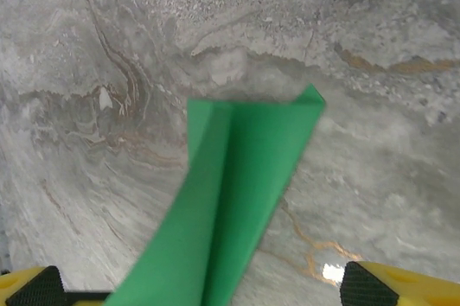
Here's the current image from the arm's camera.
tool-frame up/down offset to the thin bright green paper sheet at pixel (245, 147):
0.6cm up
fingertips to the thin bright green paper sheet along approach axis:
7.5cm
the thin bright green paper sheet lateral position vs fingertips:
2.2cm right
